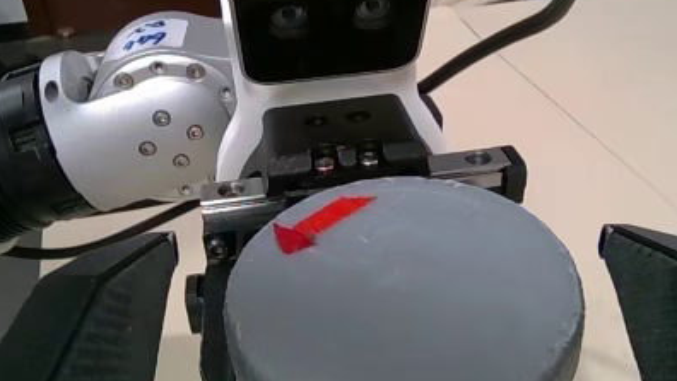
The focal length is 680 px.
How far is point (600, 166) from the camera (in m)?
0.509
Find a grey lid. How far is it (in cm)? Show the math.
Position in the image: (409, 342)
Endpoints: (226, 325), (582, 325)
Apparent span = 582 − 226 = 356 px
Real span ≈ 4.7 cm
Depth = focal length × real span ÷ apparent span = 680 × 4.7 ÷ 356 = 9.0 cm
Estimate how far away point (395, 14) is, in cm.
14.9
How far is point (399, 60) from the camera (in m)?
0.165
